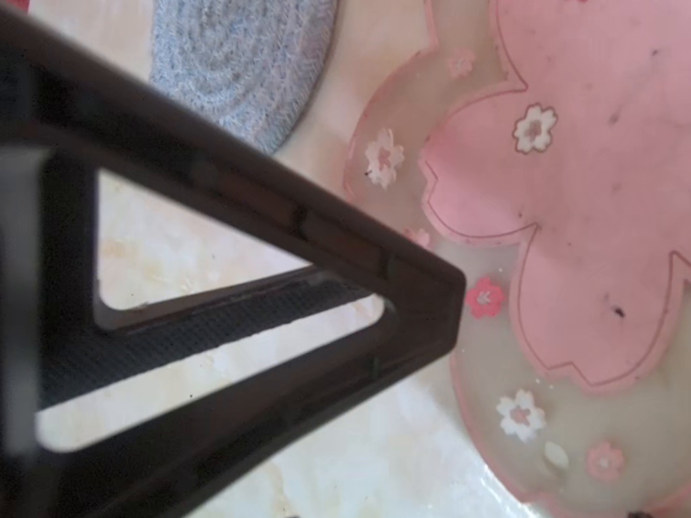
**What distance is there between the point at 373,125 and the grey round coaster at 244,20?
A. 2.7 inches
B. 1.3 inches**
A. 2.7 inches

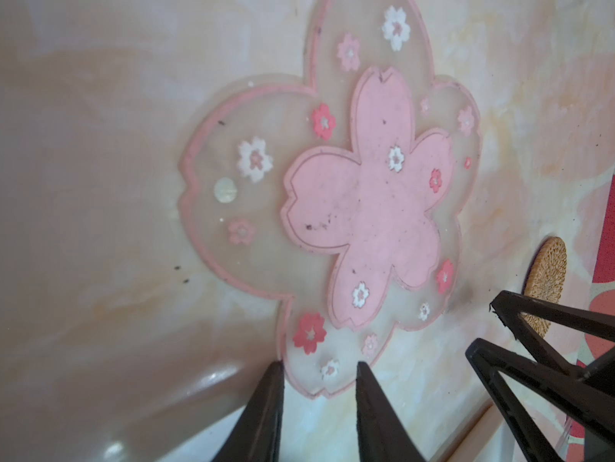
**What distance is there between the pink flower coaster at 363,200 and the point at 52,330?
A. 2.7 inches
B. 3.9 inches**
B. 3.9 inches

